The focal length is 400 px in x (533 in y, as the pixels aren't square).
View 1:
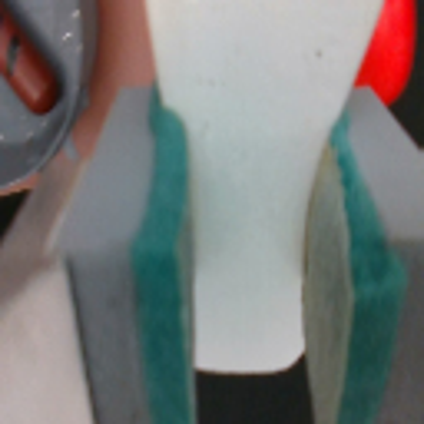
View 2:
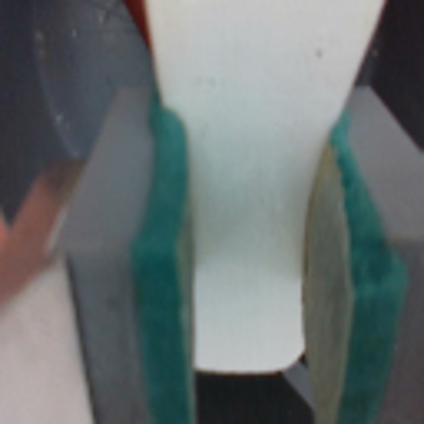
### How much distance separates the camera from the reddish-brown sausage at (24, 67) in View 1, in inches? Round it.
Close to 10 inches.

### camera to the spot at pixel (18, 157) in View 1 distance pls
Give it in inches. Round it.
Depth: 10 inches.

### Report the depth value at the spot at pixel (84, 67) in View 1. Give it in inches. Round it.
That's 9 inches.

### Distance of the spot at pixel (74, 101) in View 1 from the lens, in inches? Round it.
9 inches from the camera.

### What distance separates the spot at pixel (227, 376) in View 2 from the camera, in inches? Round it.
I'd say 10 inches.

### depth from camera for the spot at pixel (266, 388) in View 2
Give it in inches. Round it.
I'd say 10 inches.

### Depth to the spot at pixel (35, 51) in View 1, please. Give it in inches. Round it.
The spot at pixel (35, 51) in View 1 sits about 10 inches away.

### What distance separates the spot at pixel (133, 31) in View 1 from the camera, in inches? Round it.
It's roughly 10 inches from the lens.

